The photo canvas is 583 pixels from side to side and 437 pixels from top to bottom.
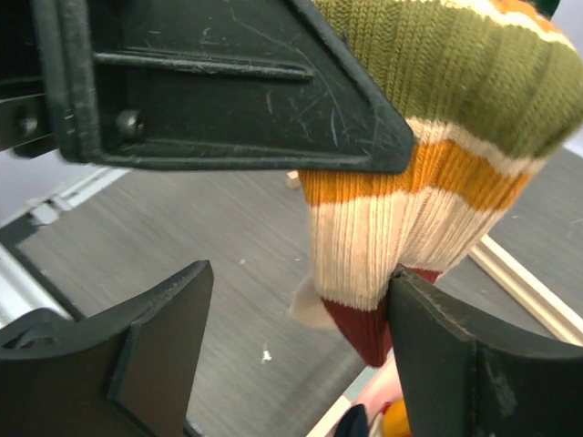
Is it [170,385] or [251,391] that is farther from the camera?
[251,391]

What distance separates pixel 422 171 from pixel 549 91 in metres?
0.04

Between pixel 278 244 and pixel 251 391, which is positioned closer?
pixel 251 391

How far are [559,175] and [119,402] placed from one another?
742 millimetres

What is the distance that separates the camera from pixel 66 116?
84 millimetres

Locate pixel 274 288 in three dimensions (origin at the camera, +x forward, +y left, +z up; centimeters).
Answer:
(48.2, 2.0, -8.5)

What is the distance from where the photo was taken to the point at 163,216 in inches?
20.75

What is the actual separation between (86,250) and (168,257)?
100 millimetres

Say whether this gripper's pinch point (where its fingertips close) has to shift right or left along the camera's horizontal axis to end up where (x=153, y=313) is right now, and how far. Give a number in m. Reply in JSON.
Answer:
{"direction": "left", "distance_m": 0.034}

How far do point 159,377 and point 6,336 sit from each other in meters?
0.26

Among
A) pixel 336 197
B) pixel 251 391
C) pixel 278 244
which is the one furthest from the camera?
pixel 278 244

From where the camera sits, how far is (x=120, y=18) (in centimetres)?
8.7

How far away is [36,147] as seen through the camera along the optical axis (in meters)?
0.09

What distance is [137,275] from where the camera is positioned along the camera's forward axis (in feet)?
1.56

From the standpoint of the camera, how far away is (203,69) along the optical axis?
0.300 ft

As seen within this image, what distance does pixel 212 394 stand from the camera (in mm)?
409

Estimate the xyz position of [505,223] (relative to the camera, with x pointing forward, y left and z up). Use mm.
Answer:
(567, -314, -7)

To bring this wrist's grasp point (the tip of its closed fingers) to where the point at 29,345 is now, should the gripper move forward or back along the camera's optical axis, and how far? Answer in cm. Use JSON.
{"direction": "forward", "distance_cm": 13.8}

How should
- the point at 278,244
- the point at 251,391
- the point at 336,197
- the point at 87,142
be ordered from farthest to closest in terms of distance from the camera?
the point at 278,244 → the point at 251,391 → the point at 336,197 → the point at 87,142

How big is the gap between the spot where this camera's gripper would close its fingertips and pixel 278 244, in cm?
36.8

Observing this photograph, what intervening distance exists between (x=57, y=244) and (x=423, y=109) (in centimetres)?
50.7

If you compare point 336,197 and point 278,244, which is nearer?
point 336,197

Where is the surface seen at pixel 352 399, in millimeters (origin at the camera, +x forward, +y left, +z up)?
(338, -53, -157)

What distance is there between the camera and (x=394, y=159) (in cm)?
10.6

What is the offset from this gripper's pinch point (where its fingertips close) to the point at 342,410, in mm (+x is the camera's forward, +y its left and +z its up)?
(183, -43, -144)

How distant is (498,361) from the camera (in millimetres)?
61

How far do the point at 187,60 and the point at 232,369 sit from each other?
0.39 m
